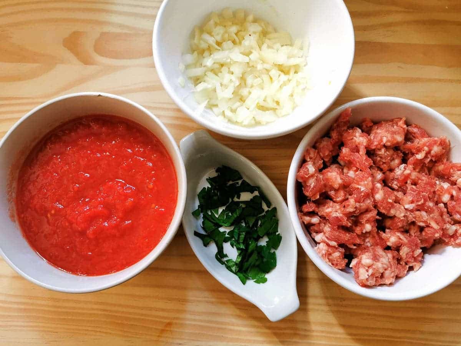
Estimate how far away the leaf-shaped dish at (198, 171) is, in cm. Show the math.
Endpoints: (191, 133), (284, 318)
True size ≈ 17.5 cm
Size in pixels = √((284 − 191)² + (318 − 133)²) = 207 px
Focal length ≈ 400 px
Depth = focal length × true size ÷ size in pixels = 400 × 17.5 ÷ 207 = 33.8 cm
